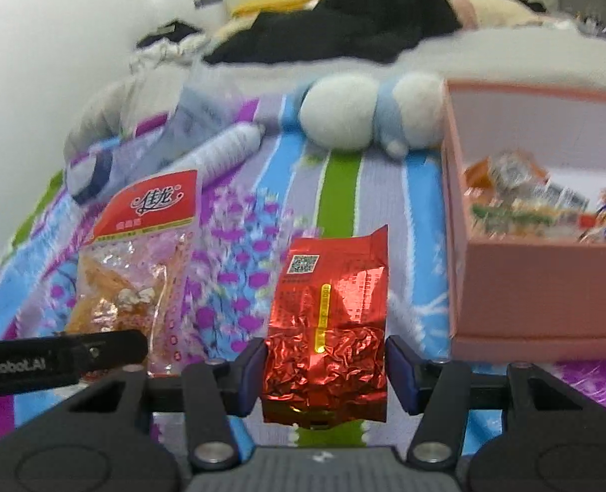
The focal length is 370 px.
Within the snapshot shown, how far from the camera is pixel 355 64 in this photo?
726mm

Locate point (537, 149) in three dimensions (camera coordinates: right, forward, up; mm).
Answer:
(308, 411, 131)

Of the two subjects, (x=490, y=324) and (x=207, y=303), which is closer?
(x=490, y=324)

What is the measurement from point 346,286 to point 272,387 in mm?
52

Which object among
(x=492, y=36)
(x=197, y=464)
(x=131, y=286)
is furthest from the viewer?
(x=492, y=36)

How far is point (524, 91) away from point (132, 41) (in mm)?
1956

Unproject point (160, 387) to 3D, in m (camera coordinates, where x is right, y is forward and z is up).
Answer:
(-0.036, 0.082, -0.034)

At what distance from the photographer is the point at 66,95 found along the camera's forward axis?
1223mm

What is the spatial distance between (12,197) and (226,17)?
1.514 meters

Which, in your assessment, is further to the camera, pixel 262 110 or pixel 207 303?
pixel 262 110

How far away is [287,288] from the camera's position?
15.5cm

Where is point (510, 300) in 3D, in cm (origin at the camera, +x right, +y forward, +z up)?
(12.7, 20.2, -3.3)

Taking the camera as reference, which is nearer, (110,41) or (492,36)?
(492,36)

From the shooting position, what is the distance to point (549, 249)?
16.9cm

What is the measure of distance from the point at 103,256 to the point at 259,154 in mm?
407

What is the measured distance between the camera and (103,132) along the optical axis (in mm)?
843

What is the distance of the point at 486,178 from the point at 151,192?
33.3cm

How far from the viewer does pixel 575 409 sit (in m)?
0.059

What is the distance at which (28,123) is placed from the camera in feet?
3.397

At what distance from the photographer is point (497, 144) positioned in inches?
16.86

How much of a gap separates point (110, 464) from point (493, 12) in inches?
53.78

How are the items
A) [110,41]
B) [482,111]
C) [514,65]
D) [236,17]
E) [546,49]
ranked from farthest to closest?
[236,17] → [110,41] → [546,49] → [514,65] → [482,111]

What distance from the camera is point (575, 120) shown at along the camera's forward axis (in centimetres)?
36.5
